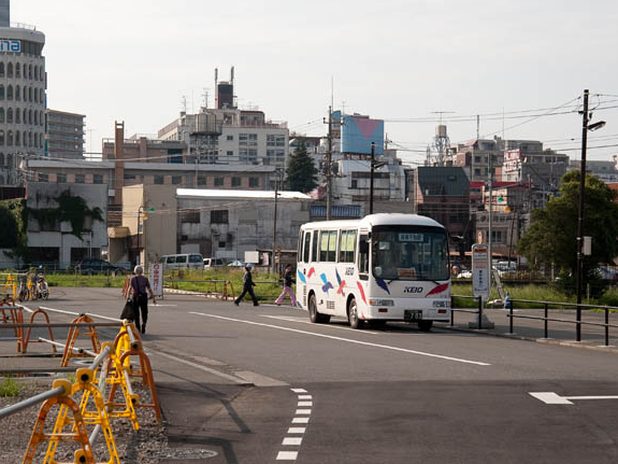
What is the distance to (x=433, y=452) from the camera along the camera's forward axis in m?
10.5

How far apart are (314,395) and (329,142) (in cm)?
5462

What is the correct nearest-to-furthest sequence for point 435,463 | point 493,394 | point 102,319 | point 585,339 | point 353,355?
point 435,463
point 493,394
point 353,355
point 585,339
point 102,319

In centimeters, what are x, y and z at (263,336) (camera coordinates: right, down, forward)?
(-120, 277, 2684)

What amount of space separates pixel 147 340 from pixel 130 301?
1.05m

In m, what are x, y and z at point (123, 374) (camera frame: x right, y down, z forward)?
(-2.21, 1.69, 11.95)

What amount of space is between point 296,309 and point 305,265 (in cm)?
923

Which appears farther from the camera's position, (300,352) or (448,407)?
(300,352)

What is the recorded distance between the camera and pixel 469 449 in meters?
10.6

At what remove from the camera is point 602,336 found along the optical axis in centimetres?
2843

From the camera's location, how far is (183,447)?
435 inches

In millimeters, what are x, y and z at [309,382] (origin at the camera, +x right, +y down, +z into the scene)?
(-1, 2485, 16707)

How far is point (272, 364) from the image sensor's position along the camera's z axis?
64.7 ft

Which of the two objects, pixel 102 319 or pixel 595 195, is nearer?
pixel 102 319

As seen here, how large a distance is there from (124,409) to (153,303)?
32825 millimetres

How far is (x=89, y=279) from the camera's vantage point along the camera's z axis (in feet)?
232

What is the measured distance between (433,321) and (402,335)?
3439 mm

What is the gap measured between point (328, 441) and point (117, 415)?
2.35m

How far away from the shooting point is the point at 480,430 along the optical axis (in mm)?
11861

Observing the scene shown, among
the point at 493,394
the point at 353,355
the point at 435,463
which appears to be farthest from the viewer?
the point at 353,355

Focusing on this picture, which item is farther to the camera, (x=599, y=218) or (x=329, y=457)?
(x=599, y=218)

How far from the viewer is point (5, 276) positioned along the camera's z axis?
59908 millimetres

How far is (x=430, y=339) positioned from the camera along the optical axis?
26.4 metres
